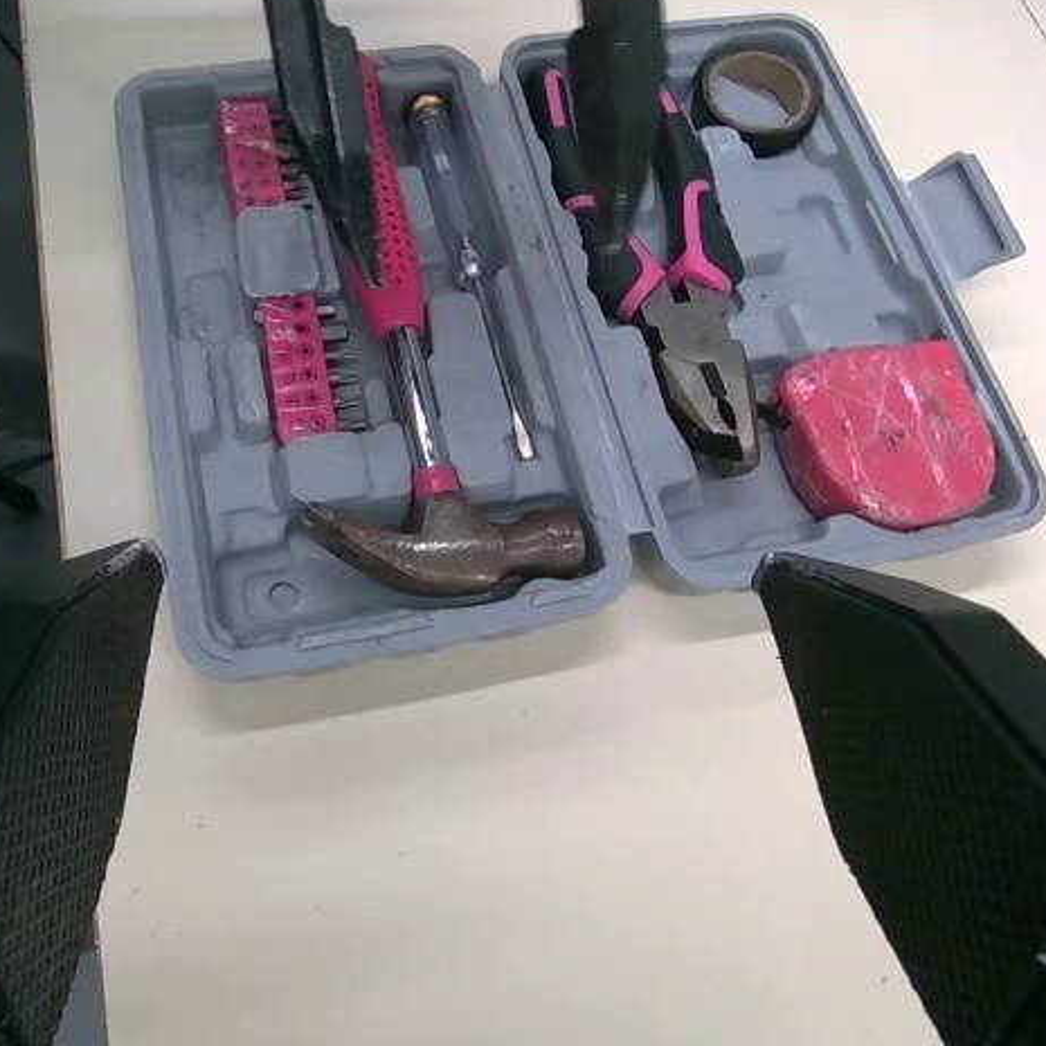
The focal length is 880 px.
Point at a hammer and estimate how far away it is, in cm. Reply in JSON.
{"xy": [455, 552], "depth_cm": 23.6}
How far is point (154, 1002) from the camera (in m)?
0.21
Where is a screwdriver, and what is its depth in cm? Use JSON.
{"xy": [430, 122], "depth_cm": 29.5}
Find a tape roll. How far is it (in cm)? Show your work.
Pixel: (750, 66)
Edge pixels: (700, 68), (813, 124)
Size in the image = √((813 - 700)² + (124 - 68)²) = 126 px
Physical size ≈ 4.4 cm
Depth = focal length · physical size / size in the image = 880 · 4.4 / 126 = 30.7 cm
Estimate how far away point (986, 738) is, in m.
0.06
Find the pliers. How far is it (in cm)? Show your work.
Pixel: (675, 302)
Edge pixels: (592, 287), (731, 241)
Size in the image = √((731 - 592)² + (287 - 241)²) = 146 px
Physical size ≈ 4.8 cm
Depth = focal length · physical size / size in the image = 880 · 4.8 / 146 = 28.9 cm
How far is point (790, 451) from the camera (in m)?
0.26
